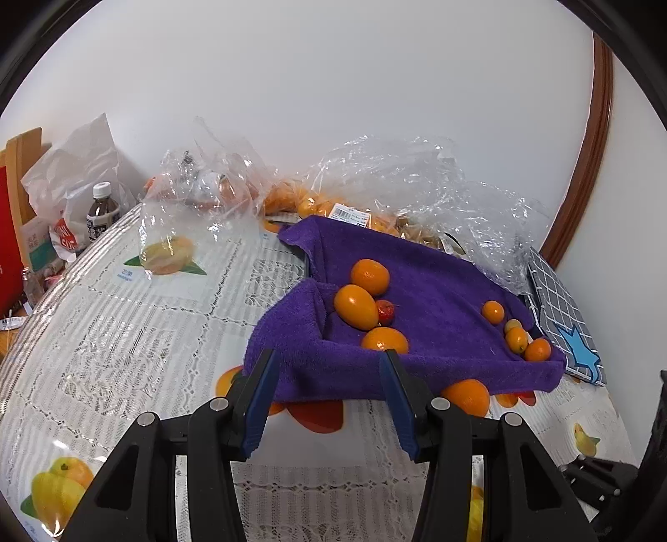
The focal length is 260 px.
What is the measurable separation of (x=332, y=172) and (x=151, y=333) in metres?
0.35

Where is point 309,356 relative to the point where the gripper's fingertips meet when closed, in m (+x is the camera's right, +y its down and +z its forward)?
(-0.011, 0.005, 0.018)

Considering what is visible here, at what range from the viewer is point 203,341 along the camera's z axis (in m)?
0.17

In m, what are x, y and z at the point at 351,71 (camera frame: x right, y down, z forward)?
(0.039, -0.388, 0.331)

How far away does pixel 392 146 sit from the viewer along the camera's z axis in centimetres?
36.5

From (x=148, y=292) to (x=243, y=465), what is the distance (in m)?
0.16

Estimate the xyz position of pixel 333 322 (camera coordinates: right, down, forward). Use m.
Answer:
(0.003, 0.028, 0.219)

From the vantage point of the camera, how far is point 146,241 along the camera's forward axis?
19.7 cm

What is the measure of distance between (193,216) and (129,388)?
0.20 m

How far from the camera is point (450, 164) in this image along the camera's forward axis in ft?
1.42

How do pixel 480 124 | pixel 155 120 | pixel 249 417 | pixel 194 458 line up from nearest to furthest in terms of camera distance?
pixel 194 458
pixel 249 417
pixel 155 120
pixel 480 124

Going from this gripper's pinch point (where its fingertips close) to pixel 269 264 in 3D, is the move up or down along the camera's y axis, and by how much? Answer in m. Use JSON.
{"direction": "up", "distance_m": 0.061}

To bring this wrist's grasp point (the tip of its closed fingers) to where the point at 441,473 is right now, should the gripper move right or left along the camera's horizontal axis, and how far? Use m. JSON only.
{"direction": "right", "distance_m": 0.029}

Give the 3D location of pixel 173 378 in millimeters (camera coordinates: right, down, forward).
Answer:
(-100, 57, 134)

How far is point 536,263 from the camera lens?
422 millimetres

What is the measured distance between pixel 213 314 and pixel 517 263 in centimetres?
47.5

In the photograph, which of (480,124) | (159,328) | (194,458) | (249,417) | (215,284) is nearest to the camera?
(194,458)

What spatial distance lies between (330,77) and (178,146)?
1.030 ft

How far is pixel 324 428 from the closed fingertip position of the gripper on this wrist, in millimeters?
53

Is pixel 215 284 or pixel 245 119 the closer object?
pixel 215 284

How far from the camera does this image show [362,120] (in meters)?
0.39

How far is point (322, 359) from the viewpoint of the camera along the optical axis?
0.490ft

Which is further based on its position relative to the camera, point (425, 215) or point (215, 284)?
point (425, 215)

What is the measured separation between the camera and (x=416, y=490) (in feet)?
0.39

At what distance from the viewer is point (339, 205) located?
0.39m

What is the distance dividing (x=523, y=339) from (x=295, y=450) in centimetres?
28.5

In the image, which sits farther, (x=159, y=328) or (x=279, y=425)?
(x=159, y=328)
